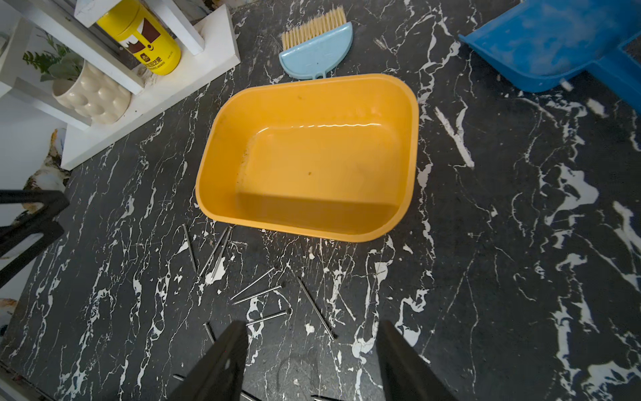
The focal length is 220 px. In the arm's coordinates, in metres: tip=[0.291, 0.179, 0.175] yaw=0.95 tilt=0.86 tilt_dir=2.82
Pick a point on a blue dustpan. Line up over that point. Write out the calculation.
Blue dustpan: at (551, 39)
Going straight down, the gripper lands at: (361, 307)
Offset right in the picture ≈ 0.223 m
Offset up in the picture ≈ 0.259 m
Picture right, in the arm's axes = (cos(yaw), sin(yaw)) = (cos(0.95), sin(0.95)) = (0.582, 0.813)
Picture up, in the arm's axes = (-sin(yaw), cos(yaw)) = (-0.813, 0.582)
Move = offset right · picture right + offset up · picture up = 0.223 · (0.582, 0.813) + 0.259 · (-0.813, 0.582) = (-0.081, 0.332) m
New position = tip + move = (0.291, 0.179) + (-0.081, 0.332) = (0.210, 0.511) m
Length of the move = √((-0.081)² + 0.332²) = 0.342 m
Lined up already (within 0.02 m)? 0.342 ≥ 0.02, so no
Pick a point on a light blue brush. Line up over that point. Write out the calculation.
Light blue brush: at (317, 45)
Going straight down, the gripper lands at: (361, 307)
Offset right in the picture ≈ -0.046 m
Offset up in the picture ≈ 0.365 m
Picture right, in the arm's axes = (cos(yaw), sin(yaw)) = (cos(0.95), sin(0.95)) = (0.582, 0.813)
Picture up, in the arm's axes = (-sin(yaw), cos(yaw)) = (-0.813, 0.582)
Move = offset right · picture right + offset up · picture up = -0.046 · (0.582, 0.813) + 0.365 · (-0.813, 0.582) = (-0.324, 0.175) m
New position = tip + move = (0.291, 0.179) + (-0.324, 0.175) = (-0.033, 0.354) m
Length of the move = √((-0.324)² + 0.175²) = 0.368 m
Lined up already (within 0.02 m)? 0.368 ≥ 0.02, so no
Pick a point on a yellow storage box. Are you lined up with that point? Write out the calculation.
Yellow storage box: at (308, 164)
Going straight down, the gripper lands at: (361, 307)
Offset right in the picture ≈ -0.059 m
Offset up in the picture ≈ 0.165 m
Picture right, in the arm's axes = (cos(yaw), sin(yaw)) = (cos(0.95), sin(0.95)) = (0.582, 0.813)
Picture up, in the arm's axes = (-sin(yaw), cos(yaw)) = (-0.813, 0.582)
Move = offset right · picture right + offset up · picture up = -0.059 · (0.582, 0.813) + 0.165 · (-0.813, 0.582) = (-0.168, 0.048) m
New position = tip + move = (0.291, 0.179) + (-0.168, 0.048) = (0.123, 0.227) m
Length of the move = √((-0.168)² + 0.048²) = 0.175 m
Lined up (within 0.02 m)? 0.175 ≥ 0.02, so no
